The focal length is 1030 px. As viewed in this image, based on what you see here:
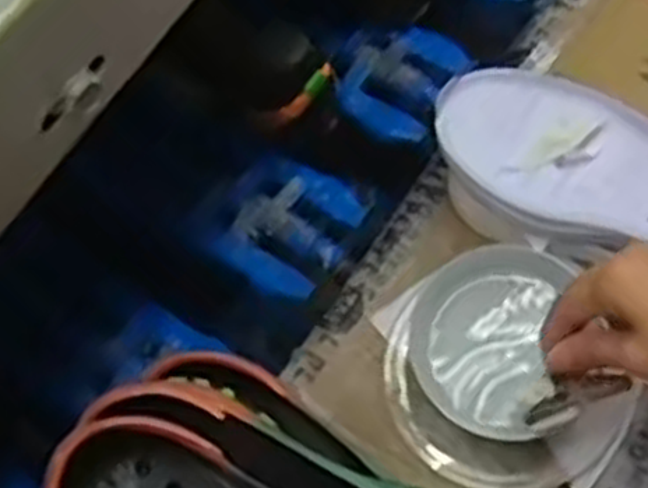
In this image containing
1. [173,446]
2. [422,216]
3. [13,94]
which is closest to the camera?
[13,94]

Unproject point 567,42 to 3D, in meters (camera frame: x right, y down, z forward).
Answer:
(0.167, -0.137, 0.694)

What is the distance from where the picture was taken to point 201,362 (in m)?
0.597

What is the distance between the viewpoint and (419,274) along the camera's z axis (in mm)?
658

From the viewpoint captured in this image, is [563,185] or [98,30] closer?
[98,30]

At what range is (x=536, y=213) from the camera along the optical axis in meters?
0.607

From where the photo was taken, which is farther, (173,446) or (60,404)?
(60,404)

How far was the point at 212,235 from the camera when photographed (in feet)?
2.420

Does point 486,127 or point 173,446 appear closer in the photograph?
point 173,446

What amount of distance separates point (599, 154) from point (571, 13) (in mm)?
140

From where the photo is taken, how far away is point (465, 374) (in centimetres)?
60.6

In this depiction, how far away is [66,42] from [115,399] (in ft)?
0.847

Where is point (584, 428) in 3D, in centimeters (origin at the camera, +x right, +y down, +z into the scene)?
(15.7, 11.1, 61.5)

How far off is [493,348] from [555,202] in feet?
0.311

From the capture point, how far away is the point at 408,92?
737 mm

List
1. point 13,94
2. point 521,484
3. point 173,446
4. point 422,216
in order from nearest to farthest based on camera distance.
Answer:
point 13,94 < point 173,446 < point 521,484 < point 422,216

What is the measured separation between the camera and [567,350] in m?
0.528

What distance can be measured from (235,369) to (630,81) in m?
0.323

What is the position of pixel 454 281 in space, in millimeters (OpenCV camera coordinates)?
(77, 22, 604)

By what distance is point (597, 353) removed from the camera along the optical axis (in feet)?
1.701

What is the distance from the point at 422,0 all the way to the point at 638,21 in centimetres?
16.8

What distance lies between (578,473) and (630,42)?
28.9 cm

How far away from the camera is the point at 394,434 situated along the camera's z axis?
62.9cm
